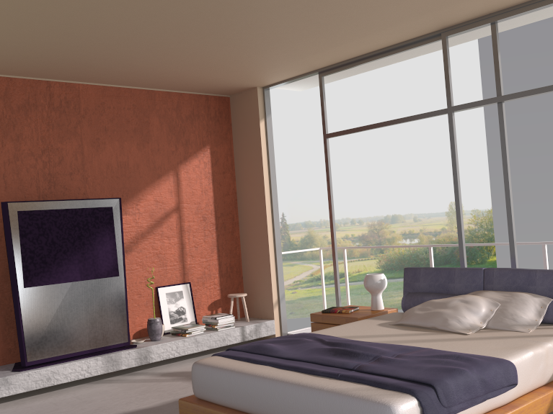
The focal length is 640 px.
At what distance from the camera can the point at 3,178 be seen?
649 cm

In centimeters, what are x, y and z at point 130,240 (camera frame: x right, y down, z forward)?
(-165, 38, 733)

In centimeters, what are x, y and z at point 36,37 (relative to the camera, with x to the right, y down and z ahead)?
(-200, -142, 539)

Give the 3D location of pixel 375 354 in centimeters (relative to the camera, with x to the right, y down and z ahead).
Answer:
(60, 89, 384)

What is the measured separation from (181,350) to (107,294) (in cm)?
103

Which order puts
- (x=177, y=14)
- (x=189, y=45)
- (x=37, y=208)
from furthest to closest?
1. (x=37, y=208)
2. (x=189, y=45)
3. (x=177, y=14)

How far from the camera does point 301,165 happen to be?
24.9 metres

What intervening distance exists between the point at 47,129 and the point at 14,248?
1.39 meters

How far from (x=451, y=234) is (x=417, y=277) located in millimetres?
19917

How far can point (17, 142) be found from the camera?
6.60 metres

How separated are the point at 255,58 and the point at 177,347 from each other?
125 inches

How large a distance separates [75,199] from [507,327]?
4615 mm

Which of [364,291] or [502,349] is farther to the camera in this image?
[364,291]

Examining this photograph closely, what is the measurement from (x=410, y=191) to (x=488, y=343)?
2115 centimetres

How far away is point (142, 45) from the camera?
5.83 m

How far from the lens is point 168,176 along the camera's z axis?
7.70 meters

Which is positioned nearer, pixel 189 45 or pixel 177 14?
pixel 177 14

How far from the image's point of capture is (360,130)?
6.83 meters

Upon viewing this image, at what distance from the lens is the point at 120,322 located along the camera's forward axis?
21.9ft

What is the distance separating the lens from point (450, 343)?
426cm

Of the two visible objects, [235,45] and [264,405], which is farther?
[235,45]

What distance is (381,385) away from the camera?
3.34 metres

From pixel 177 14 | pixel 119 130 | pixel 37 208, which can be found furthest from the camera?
pixel 119 130
